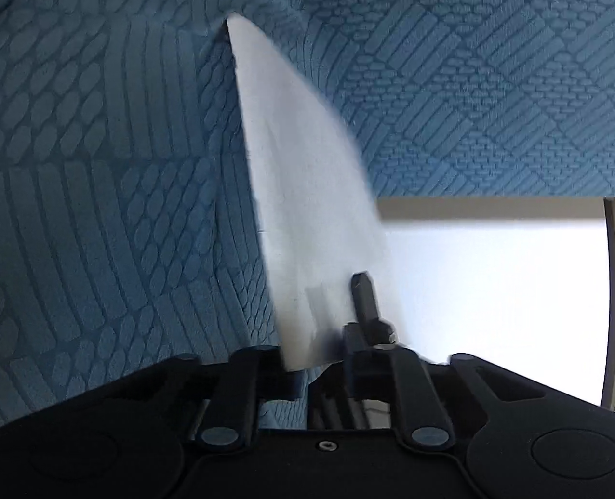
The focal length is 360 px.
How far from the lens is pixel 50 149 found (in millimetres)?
90

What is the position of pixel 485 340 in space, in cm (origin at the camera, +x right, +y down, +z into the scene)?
(20.2, 10.5, 37.0)

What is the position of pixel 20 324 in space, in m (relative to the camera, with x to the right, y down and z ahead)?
(-0.090, 0.023, 0.084)

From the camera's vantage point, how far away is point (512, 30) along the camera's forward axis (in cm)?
18.9

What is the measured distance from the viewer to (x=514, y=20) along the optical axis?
0.593ft

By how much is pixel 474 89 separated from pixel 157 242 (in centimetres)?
25.4

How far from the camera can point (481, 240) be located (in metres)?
0.418

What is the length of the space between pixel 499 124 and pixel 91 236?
0.307 meters

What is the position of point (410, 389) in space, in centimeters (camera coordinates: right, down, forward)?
(2.4, 3.3, 7.7)

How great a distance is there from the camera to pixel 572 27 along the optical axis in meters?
0.165

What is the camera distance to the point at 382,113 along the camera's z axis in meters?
0.295

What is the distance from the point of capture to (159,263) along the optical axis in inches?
5.50

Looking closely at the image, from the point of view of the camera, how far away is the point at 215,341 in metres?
0.175

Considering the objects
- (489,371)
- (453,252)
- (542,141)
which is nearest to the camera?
(489,371)

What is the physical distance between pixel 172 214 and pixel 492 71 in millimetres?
246

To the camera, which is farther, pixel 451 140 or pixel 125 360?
pixel 451 140

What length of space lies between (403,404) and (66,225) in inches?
4.39

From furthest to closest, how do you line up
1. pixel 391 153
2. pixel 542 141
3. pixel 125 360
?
pixel 391 153
pixel 542 141
pixel 125 360

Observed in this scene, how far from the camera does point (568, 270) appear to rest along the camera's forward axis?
359 millimetres

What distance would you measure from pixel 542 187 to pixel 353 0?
0.263m

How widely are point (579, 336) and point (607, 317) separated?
4.8 cm

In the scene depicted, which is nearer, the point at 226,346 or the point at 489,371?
the point at 489,371

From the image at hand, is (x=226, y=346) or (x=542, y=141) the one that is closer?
(x=226, y=346)
